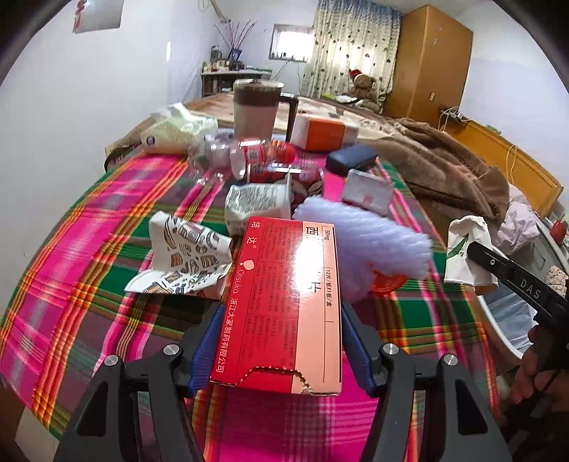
Side to side, the width of the red box at (285, 302) is about six centimetres.
The Euclidean distance from the small carton at (256, 206) to the blue case at (352, 158) measures twenty-six centimetres.
Between the bottle and the mug, the one closer to the camera is the bottle.
Taking depth into account, the red box at (285, 302) and the printed paper cup at (181, 259) are eleven centimetres apart.
Depth comparison of the orange box at (320, 133) and the red box at (285, 302): the farther is the orange box.
From the lens, the small carton is about nineteen centimetres away.
In this photo, of the blue case and the printed paper cup, the more distant one is the blue case.
